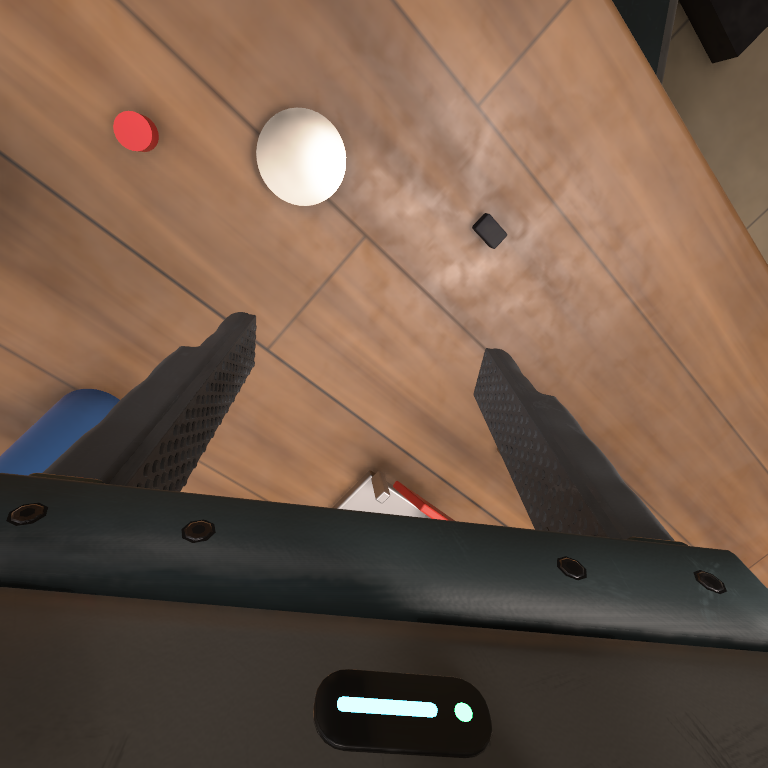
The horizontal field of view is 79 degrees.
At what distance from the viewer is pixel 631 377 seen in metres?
0.522

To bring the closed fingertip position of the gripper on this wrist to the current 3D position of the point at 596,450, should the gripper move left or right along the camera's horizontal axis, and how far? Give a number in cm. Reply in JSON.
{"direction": "right", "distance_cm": 6.8}

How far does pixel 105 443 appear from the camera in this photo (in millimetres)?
101

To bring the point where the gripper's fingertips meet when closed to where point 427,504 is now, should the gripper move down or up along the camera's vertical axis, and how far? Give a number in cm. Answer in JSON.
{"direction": "down", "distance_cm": 12.2}

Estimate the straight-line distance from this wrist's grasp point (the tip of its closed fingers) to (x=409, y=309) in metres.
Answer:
0.249

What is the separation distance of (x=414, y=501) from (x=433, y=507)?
0.104 ft

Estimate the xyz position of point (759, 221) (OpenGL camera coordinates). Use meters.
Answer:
(1.140, 0.493, -1.409)

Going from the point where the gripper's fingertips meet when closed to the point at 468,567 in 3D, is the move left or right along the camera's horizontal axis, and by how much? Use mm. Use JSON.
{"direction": "right", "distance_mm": 19}

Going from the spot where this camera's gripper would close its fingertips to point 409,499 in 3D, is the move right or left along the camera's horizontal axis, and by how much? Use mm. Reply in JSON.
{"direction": "right", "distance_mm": 30}

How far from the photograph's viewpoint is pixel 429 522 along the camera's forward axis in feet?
0.259

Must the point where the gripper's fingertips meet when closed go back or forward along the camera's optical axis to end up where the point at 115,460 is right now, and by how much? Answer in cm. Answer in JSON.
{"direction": "back", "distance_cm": 11.1}

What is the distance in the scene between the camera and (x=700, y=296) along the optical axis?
0.493 m

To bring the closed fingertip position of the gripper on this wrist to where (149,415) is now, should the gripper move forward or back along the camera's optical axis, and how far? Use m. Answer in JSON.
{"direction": "back", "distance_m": 0.094}

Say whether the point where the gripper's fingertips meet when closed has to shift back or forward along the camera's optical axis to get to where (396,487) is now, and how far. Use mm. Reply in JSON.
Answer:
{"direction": "forward", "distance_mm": 254}

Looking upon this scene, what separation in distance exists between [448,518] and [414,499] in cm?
4.4

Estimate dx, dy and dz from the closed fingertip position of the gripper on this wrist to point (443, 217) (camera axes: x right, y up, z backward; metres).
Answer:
(0.060, 0.137, -0.209)

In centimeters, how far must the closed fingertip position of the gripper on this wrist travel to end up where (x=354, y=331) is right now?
24.4

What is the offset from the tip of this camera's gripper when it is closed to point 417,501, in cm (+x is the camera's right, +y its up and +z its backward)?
(3.7, -11.9, -21.5)

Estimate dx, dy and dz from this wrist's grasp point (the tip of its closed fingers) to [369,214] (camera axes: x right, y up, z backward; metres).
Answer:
(-0.006, 0.136, -0.198)

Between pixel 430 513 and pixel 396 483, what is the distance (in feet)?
0.197
